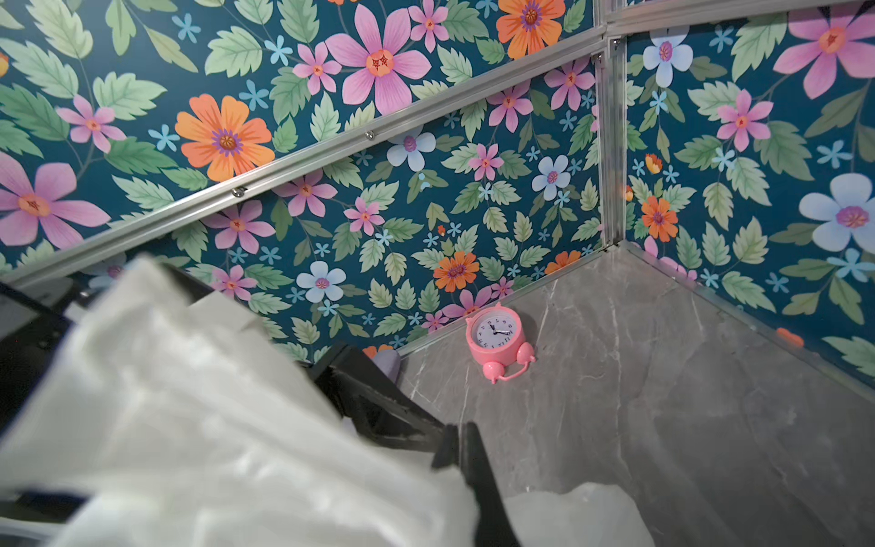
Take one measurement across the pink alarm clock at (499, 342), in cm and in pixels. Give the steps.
True span ≈ 9.7 cm
Edge pixels: (472, 355), (523, 332)
Apparent span = √((523 − 472)² + (355 − 332)²) = 56 px
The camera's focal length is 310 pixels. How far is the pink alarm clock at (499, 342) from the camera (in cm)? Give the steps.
Distance from the camera = focal length × true span / apparent span = 310 × 9.7 / 56 = 53.7 cm
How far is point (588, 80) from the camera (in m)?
0.56
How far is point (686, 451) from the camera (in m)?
0.38
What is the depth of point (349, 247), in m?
0.58
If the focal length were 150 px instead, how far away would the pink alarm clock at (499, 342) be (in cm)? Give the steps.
Distance from the camera = focal length × true span / apparent span = 150 × 9.7 / 56 = 26.0 cm
